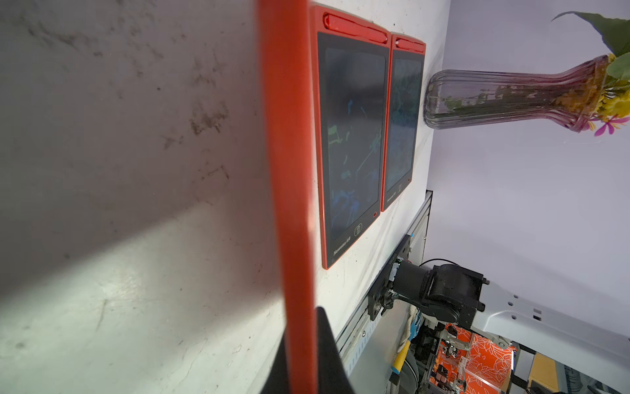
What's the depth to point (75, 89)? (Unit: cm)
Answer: 8.1
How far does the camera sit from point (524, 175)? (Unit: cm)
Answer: 52.0
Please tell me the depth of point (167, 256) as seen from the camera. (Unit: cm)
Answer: 11.7
